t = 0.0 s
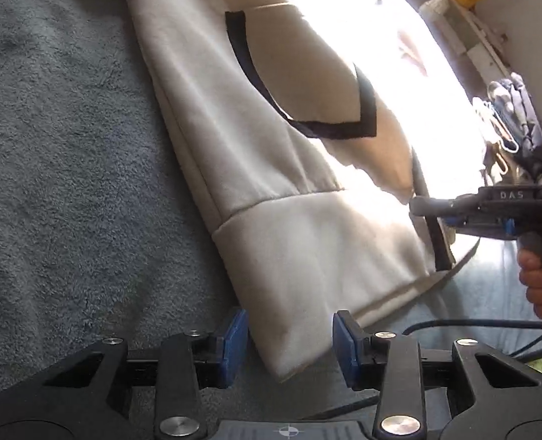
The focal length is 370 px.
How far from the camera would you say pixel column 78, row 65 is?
19.7 cm
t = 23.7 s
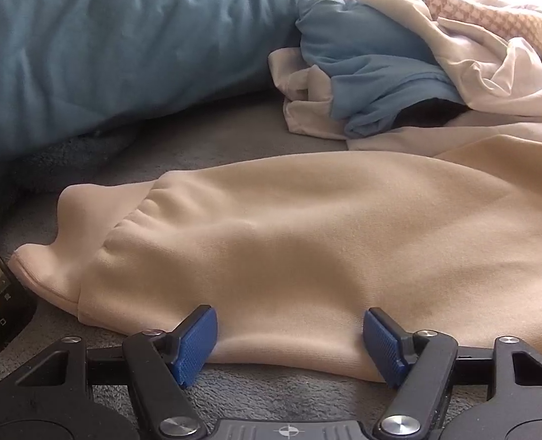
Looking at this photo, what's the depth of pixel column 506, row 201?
18.1 cm
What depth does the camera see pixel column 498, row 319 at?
12.8 cm
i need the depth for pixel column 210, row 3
30.5 cm
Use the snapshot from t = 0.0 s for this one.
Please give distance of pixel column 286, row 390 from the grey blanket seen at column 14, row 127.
20.9 cm
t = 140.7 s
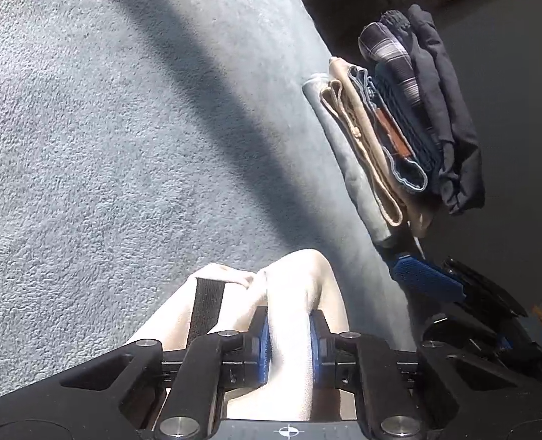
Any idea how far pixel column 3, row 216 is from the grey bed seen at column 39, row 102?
6.1 cm
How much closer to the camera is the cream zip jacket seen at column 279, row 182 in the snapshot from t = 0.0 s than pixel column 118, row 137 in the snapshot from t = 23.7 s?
7.7 cm
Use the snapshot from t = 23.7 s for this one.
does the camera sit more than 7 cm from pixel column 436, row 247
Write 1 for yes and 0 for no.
1
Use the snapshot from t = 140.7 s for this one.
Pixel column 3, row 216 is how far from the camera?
11.9 cm
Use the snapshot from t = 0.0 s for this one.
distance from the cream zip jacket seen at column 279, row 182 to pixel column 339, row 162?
8.4 cm
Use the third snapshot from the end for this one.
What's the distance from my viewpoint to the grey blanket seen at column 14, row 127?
15.4 cm
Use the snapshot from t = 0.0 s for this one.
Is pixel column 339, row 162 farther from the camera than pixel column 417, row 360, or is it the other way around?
Pixel column 339, row 162
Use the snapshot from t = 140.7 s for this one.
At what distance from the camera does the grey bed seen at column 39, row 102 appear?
14.7 cm
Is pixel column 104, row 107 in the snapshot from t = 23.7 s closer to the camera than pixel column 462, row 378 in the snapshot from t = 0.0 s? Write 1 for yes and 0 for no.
0
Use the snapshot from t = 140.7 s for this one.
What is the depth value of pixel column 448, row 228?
151.1 cm
